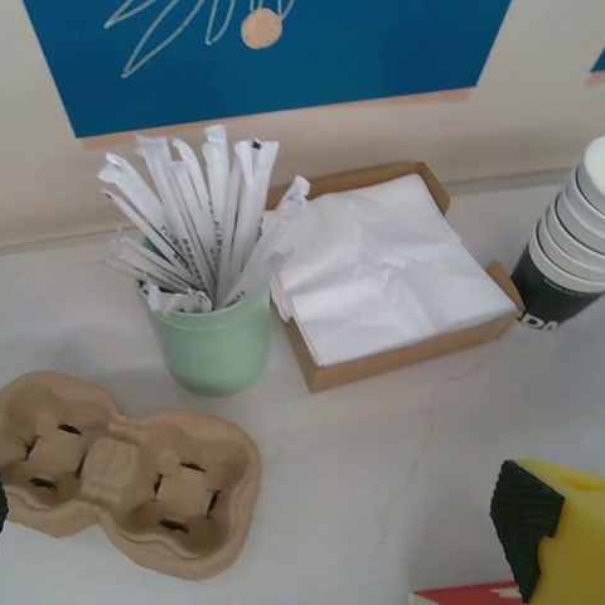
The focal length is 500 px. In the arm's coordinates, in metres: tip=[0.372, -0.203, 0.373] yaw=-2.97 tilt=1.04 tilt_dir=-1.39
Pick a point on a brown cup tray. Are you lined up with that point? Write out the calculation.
Brown cup tray: at (117, 473)
Spot straight below the gripper: (252, 599)
Gap right in the picture ≈ -0.095 m
Gap up in the picture ≈ 0.073 m
Picture right, in the arm's axes = (cos(yaw), sin(yaw)) = (cos(-2.97), sin(-2.97)) = (-0.985, -0.171)
Picture up, in the arm's axes = (-sin(yaw), cos(yaw)) = (0.171, -0.985)
Move = gap right × picture right + gap up × picture up = -0.095 × (-0.985, -0.171) + 0.073 × (0.171, -0.985) = (0.106, -0.056) m
Goal = tip + move = (0.372, -0.203) + (0.106, -0.056) = (0.478, -0.259) m
Length of the move = √(0.106² + (-0.056)²) = 0.120 m
Lined up (within 0.02 m)? 0.120 ≥ 0.02, so no
